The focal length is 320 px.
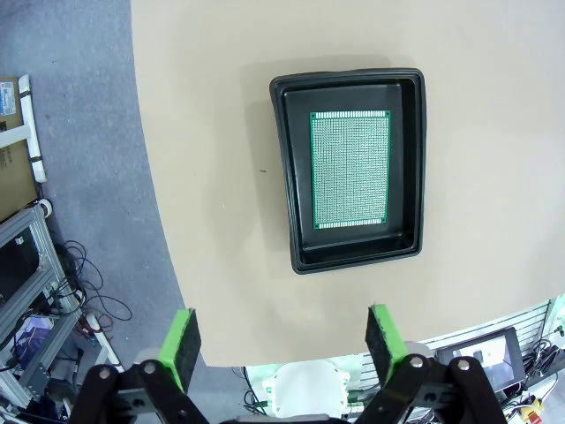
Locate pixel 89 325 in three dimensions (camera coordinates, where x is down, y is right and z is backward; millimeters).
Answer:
(609, -1077, -1475)

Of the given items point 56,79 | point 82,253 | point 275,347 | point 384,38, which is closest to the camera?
point 384,38

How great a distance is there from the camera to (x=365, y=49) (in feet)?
0.86

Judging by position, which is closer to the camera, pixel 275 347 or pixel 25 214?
pixel 275 347

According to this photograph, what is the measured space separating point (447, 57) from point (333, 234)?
0.23 meters

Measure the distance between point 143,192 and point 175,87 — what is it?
105.7cm

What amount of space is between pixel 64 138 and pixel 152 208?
0.51 m

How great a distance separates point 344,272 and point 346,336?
0.11 metres

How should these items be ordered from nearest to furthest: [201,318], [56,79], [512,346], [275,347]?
[201,318] < [275,347] < [512,346] < [56,79]

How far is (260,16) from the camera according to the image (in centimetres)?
24.7

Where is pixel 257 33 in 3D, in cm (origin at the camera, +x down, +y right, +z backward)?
(-16.4, -2.3, -25.3)

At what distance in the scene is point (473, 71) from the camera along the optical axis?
0.27 meters

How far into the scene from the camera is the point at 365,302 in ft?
1.25

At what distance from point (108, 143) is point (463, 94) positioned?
48.73 inches

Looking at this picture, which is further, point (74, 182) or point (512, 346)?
point (74, 182)

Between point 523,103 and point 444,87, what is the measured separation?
0.12m

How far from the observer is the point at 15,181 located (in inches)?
39.53

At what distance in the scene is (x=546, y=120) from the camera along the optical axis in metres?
0.29

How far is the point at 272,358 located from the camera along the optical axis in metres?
0.41

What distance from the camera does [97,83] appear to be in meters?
1.02

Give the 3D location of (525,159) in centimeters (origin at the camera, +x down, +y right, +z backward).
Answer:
(-7.2, 30.6, -31.4)

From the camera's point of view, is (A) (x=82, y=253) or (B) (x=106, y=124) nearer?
(B) (x=106, y=124)

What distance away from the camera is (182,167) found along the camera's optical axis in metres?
0.30
